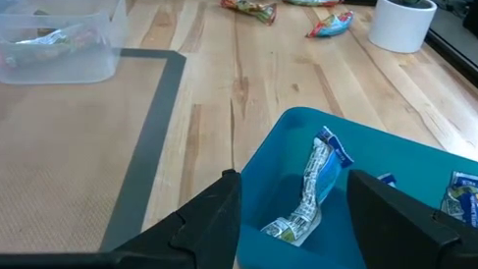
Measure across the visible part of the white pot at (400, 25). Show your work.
True size ≈ 8.9 cm
Opposite edges: (374, 14), (427, 30)
Size in pixels = √((427 − 374)² + (30 − 14)²) = 55 px
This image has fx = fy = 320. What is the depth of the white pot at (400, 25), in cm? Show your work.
Distance = focal length × true size ÷ size in pixels = 320 × 8.9 ÷ 55 = 51.8 cm
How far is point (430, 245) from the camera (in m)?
0.062
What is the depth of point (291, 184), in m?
0.283
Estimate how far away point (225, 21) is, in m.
0.568
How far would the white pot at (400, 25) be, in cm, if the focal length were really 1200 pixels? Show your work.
Distance = focal length × true size ÷ size in pixels = 1200 × 8.9 ÷ 55 = 194.2 cm
